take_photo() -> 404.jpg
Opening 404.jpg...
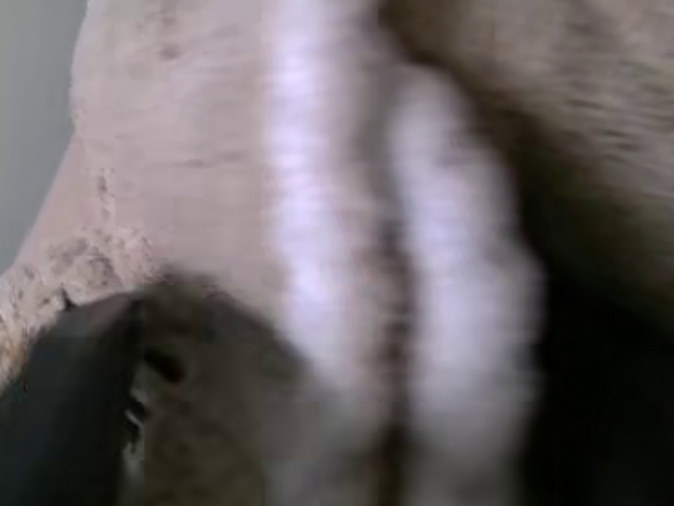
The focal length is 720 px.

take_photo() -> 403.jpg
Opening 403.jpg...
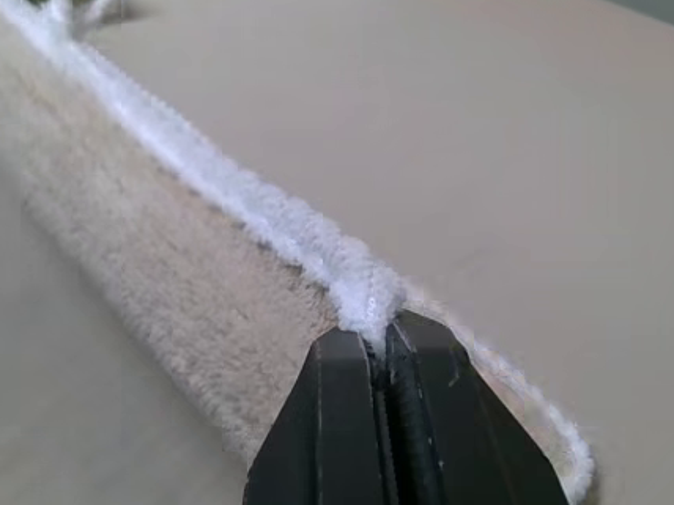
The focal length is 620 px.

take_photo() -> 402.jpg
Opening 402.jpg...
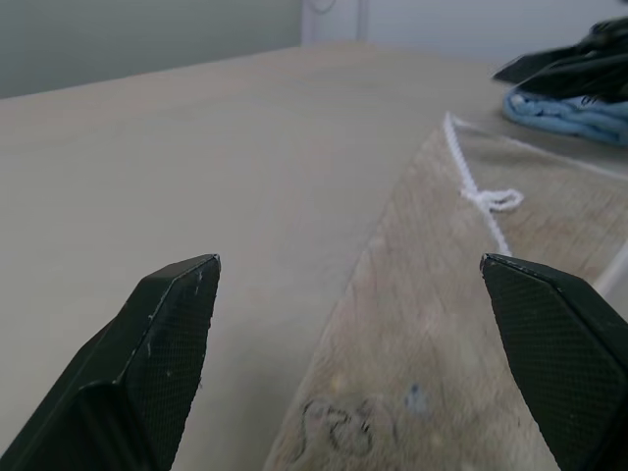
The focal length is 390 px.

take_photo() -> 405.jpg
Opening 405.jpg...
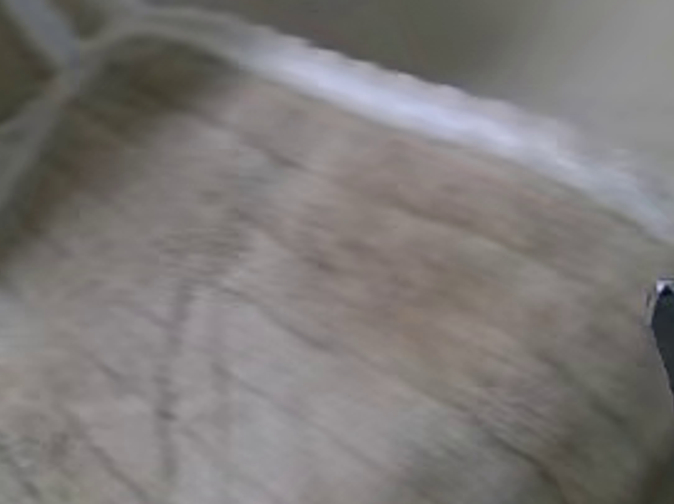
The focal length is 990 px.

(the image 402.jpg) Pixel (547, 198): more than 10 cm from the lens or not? Yes.
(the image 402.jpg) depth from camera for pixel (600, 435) Around 6.1 cm.
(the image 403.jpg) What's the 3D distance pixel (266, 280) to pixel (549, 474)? Somewhere around 6.1 cm.
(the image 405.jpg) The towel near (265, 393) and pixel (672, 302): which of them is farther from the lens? It would be the towel near (265, 393).
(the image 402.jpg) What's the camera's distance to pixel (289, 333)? Maybe 20.2 cm.
